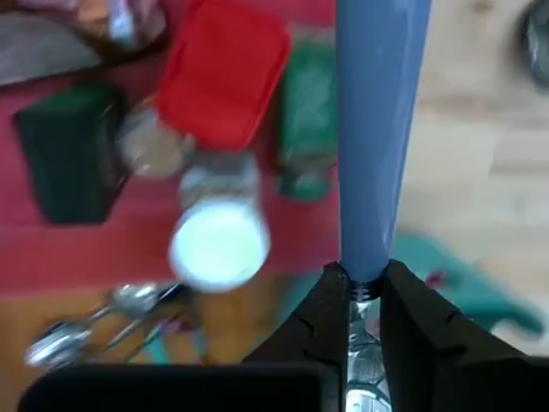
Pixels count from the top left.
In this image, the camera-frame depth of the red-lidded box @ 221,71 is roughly 0.184 m.
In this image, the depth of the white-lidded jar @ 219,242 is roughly 0.195 m.
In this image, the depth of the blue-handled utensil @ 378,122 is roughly 0.078 m.
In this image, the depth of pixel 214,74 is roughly 0.184 m.
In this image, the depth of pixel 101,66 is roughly 0.244 m.
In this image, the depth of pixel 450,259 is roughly 0.298 m.
